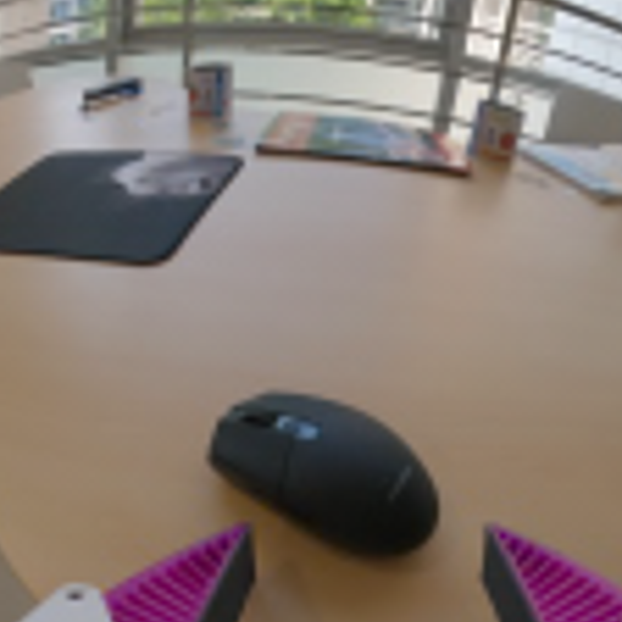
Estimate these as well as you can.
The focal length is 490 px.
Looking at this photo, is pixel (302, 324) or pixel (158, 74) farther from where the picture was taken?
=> pixel (158, 74)
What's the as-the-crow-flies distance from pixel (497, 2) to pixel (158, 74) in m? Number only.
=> 1.49
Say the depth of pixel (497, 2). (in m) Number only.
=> 1.55
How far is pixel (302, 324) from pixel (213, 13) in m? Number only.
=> 1.97
